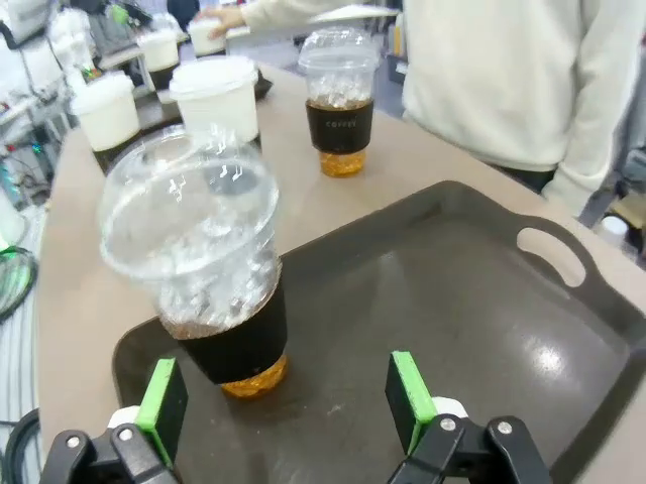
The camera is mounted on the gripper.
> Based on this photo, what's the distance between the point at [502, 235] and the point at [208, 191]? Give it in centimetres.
30.1 centimetres
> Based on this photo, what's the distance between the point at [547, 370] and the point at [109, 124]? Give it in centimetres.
52.7 centimetres
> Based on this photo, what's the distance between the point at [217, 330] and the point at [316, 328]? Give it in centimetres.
12.8 centimetres
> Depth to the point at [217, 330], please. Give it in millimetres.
175 millimetres
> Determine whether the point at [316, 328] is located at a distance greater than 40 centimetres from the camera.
No
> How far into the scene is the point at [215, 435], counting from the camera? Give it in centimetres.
22.9 centimetres
